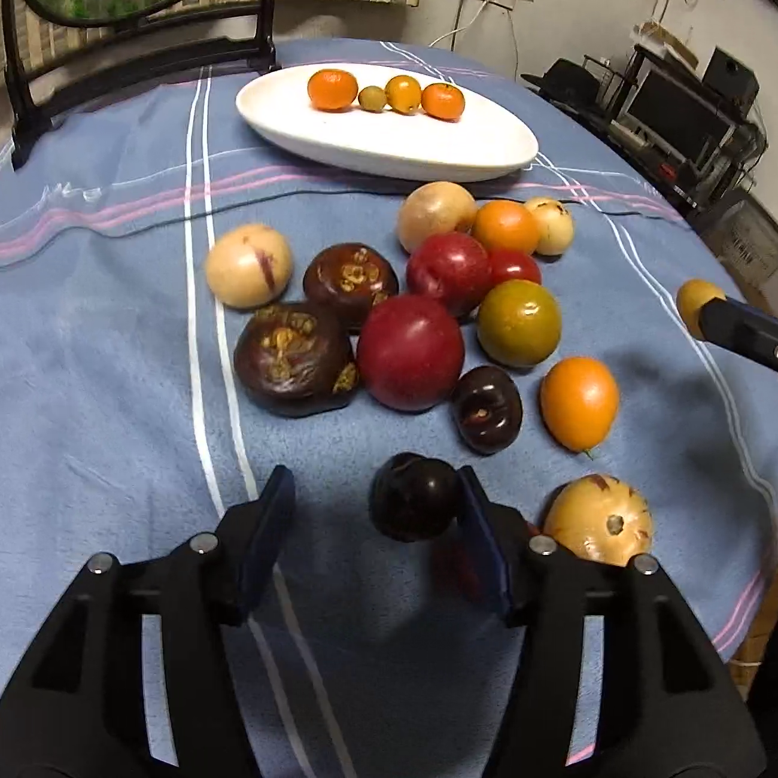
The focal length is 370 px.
**Question:** Starting at the orange @ (578,390) in the picture, would you move down or up to reach the white oval plate @ (488,144)?
**Answer:** up

**Question:** The gripper's maximum opening is 9 centimeters. Is the dark fruit @ (295,365) narrow enough to go between the fingers?
**Answer:** yes

**Question:** To get the white oval plate @ (488,144) over to the dark fruit @ (295,365), would it have to go right or left in the image?
**Answer:** left

**Question:** quick one: in the image, would the white oval plate @ (488,144) go down or up to get to the dark fruit @ (295,365)?
**Answer:** down

